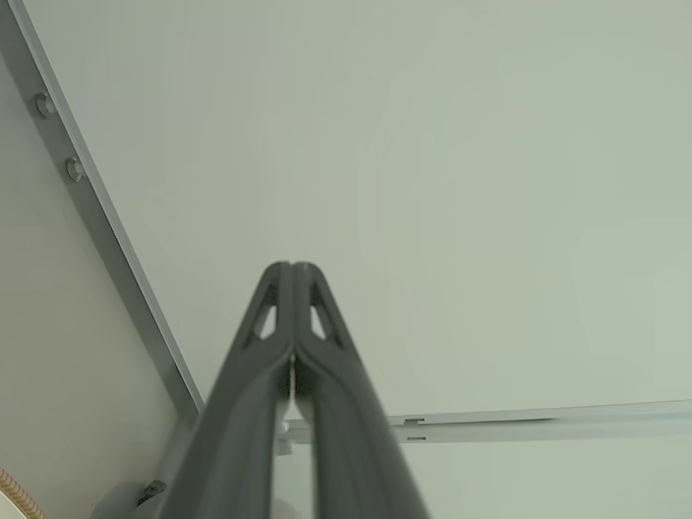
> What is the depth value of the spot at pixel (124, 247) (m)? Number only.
0.683
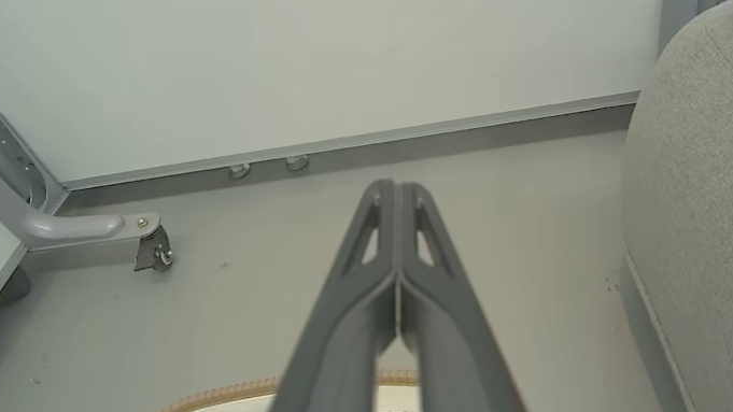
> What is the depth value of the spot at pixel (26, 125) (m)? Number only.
0.737
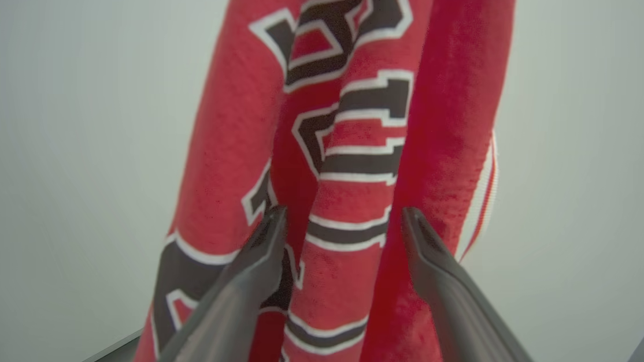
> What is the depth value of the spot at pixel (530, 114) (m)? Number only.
0.444
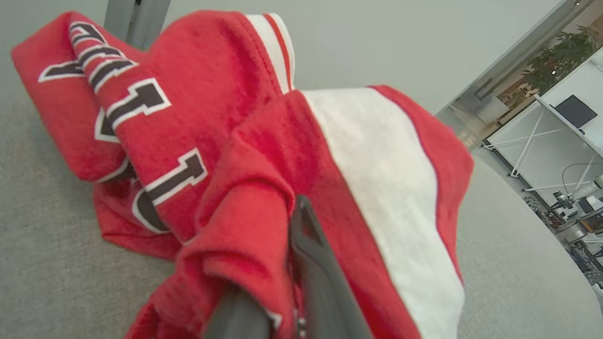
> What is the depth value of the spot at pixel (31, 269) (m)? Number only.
0.102
